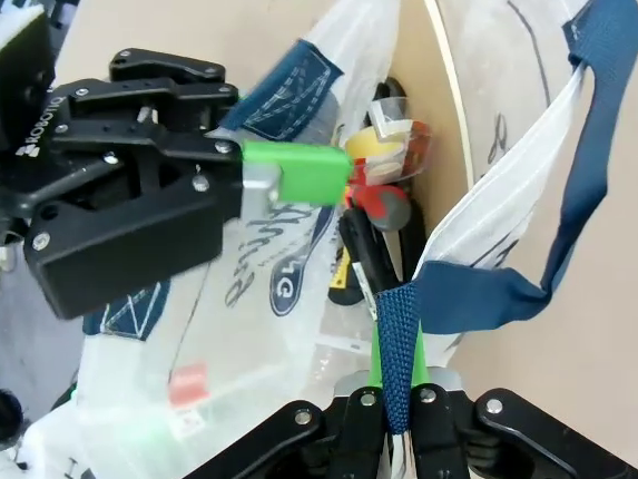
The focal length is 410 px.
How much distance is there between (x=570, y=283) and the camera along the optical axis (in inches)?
12.70

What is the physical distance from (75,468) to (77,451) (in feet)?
0.094

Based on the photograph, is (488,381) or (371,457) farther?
(488,381)

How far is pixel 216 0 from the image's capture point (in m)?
0.417

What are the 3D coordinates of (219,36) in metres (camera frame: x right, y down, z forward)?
(-0.112, -0.232, 0.415)

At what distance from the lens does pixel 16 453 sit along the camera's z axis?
42.6 cm

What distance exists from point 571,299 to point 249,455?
1.134ft

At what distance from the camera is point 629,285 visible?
30.5 centimetres

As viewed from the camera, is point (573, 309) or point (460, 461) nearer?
point (460, 461)

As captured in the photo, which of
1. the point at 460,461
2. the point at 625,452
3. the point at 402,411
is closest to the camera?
the point at 460,461

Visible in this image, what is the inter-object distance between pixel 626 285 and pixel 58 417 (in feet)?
2.576

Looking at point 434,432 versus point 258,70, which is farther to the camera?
point 258,70

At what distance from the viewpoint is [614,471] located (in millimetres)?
61

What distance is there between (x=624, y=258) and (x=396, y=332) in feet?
1.070

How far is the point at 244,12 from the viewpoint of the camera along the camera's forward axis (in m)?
0.407

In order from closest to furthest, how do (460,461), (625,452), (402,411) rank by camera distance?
(460,461) → (402,411) → (625,452)

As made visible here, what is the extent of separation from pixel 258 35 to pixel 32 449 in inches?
25.91

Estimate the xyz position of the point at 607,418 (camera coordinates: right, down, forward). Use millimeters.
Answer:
(294, 178, 310)

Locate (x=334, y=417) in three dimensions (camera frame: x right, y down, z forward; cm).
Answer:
(0.4, 4.6, 9.9)

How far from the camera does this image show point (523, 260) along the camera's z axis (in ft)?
1.087

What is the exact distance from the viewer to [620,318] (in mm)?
308

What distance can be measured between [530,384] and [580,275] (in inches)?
4.47

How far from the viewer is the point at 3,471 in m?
0.376
